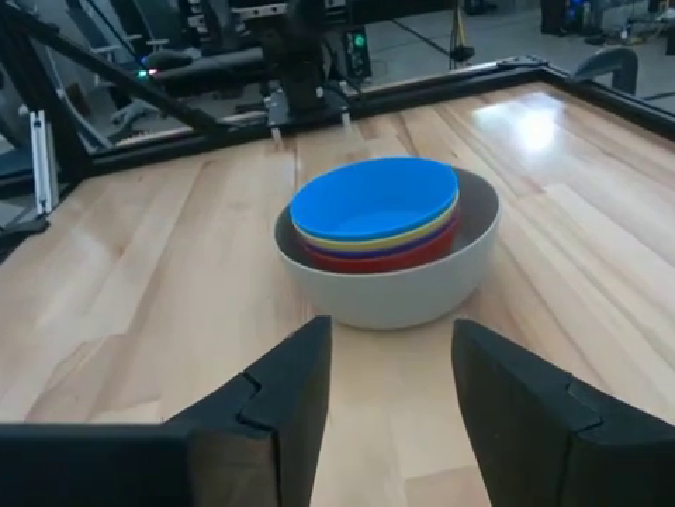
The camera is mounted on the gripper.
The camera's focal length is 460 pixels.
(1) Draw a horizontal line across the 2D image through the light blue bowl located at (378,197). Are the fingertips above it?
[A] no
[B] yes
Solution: [A] no
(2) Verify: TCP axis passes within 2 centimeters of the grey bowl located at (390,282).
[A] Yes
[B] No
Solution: [B] No
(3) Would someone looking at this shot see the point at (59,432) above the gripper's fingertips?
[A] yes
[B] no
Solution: [B] no
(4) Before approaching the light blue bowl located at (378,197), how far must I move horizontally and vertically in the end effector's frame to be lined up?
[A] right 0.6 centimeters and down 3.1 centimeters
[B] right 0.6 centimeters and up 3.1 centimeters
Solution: [A] right 0.6 centimeters and down 3.1 centimeters
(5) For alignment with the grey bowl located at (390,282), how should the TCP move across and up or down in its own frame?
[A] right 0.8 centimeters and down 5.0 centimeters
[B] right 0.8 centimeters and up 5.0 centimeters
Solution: [A] right 0.8 centimeters and down 5.0 centimeters
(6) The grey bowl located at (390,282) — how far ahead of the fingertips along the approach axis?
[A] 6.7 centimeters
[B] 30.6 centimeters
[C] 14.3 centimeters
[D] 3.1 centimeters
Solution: [C] 14.3 centimeters
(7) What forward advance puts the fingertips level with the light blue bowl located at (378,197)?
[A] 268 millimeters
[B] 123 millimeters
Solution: [A] 268 millimeters
